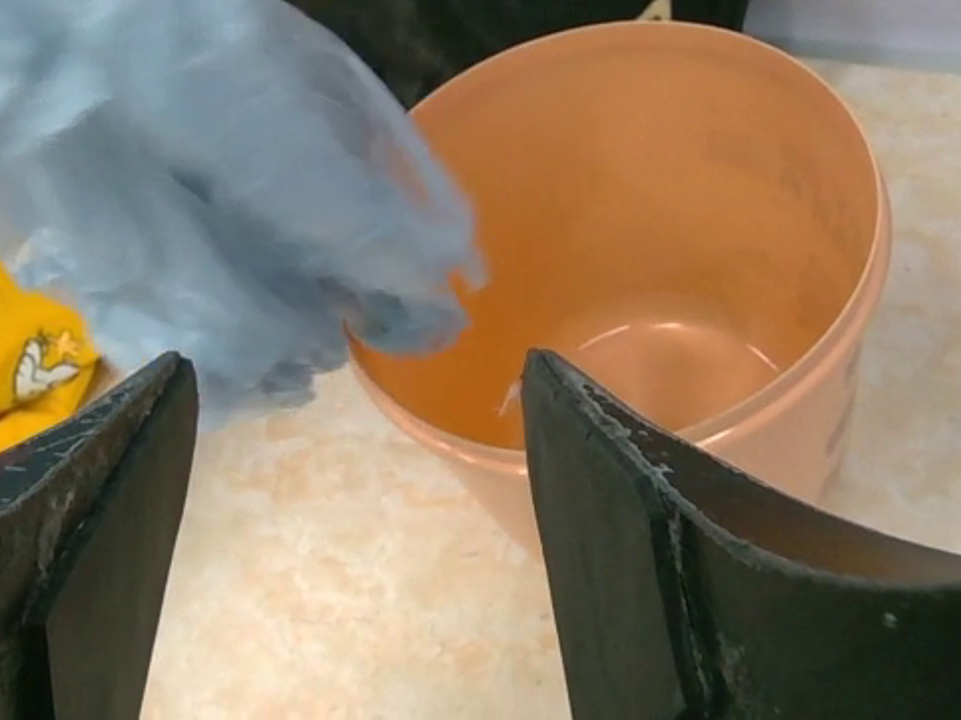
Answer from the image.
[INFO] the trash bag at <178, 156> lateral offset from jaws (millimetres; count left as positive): 47
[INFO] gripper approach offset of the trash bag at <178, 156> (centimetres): 8
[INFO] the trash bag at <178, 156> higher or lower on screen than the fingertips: higher
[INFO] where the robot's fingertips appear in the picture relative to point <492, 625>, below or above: above
